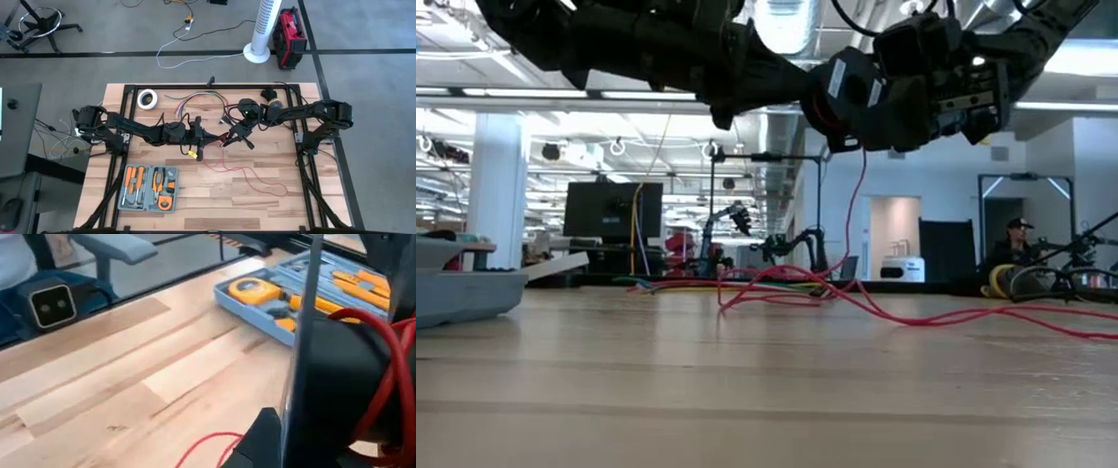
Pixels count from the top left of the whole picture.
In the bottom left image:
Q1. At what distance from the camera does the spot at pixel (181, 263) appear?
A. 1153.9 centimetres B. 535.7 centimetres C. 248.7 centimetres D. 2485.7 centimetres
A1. C.

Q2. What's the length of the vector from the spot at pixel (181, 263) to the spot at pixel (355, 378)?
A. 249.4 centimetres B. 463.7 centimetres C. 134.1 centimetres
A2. A.

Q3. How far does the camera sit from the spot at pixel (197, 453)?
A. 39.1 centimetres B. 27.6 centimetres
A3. B.

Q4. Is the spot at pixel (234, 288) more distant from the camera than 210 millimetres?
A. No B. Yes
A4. B.

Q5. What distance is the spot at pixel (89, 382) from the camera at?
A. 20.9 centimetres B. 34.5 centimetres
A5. B.

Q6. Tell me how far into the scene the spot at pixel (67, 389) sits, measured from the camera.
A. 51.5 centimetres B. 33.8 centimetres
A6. B.

